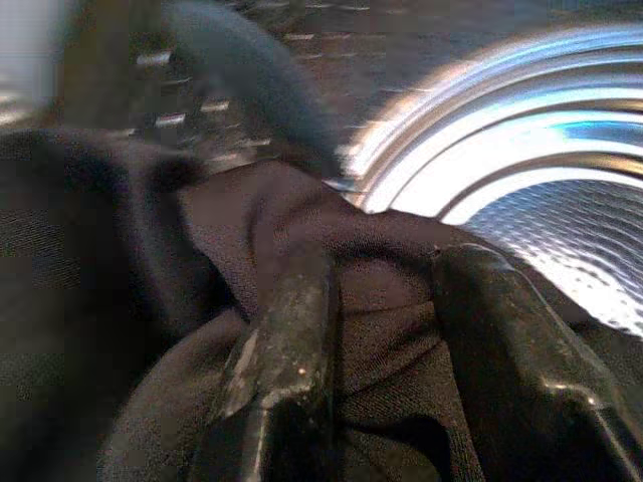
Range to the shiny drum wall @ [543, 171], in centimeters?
45.9 cm

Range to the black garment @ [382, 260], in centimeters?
10.4 cm

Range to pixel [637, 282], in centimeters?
41.4 cm

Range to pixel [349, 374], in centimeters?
8.5 cm

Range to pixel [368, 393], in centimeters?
8.4 cm

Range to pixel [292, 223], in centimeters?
10.8 cm

